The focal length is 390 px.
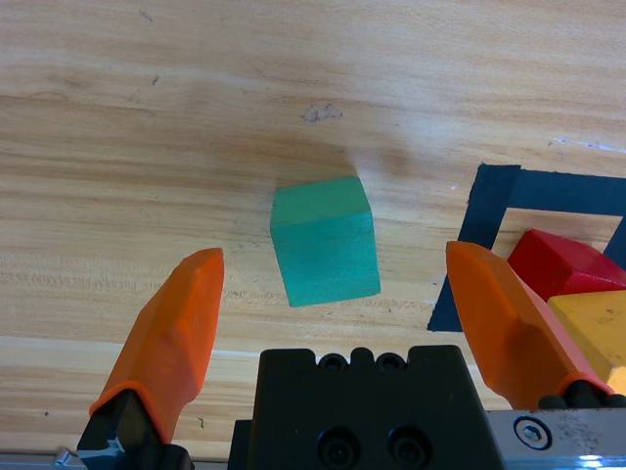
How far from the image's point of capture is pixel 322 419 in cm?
6.4

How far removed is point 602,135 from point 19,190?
27.5 centimetres

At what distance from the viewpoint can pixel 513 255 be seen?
204 millimetres

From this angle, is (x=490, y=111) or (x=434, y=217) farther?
(x=434, y=217)

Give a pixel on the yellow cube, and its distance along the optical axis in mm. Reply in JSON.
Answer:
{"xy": [592, 333], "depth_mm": 147}

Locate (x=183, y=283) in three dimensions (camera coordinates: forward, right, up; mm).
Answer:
(110, -37, -13)

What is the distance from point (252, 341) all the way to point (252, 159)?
0.370 feet

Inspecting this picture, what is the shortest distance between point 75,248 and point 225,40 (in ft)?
0.43

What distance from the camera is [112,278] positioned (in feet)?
0.68

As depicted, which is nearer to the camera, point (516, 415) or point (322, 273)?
point (516, 415)

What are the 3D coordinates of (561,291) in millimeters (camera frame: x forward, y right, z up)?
(169, 111, -24)

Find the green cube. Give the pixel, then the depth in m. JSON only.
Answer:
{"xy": [325, 241], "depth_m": 0.152}

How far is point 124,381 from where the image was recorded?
8.1cm

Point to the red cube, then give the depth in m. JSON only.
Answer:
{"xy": [562, 269], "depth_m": 0.170}

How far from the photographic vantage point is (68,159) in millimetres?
175

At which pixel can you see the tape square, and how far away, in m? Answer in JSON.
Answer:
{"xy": [489, 235], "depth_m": 0.199}

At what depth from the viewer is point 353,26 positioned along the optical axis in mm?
152

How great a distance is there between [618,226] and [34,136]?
0.29m

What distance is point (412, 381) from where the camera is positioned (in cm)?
7.0

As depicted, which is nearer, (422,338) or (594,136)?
(594,136)

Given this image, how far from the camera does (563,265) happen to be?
6.72 inches
